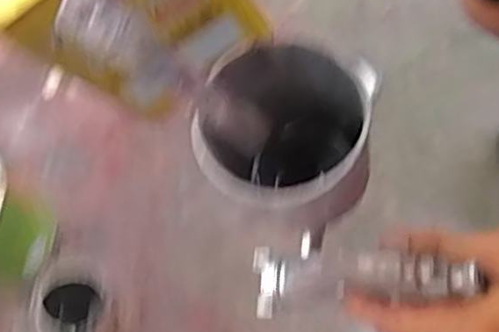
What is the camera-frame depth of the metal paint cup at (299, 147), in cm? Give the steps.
Edge pixels: (309, 44), (309, 252)
Real size across the line of sight ≈ 11.0 cm
Size in pixels = 252 − 44 = 208 px
Focal length ≈ 630 px
Depth = focal length × real size / size in pixels = 630 × 11.0 / 208 = 33.3 cm
